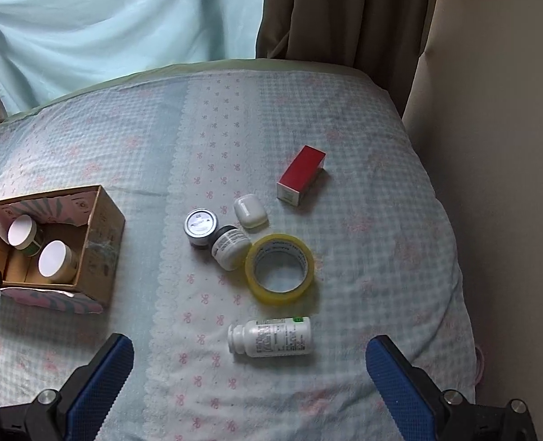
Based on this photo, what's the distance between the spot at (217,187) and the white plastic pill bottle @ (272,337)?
They're about 282 millimeters apart.

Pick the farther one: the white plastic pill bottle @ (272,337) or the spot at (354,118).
The more distant is the spot at (354,118).

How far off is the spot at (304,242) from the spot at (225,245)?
They're about 129 millimeters apart.

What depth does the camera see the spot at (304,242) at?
It's 434 millimeters away.

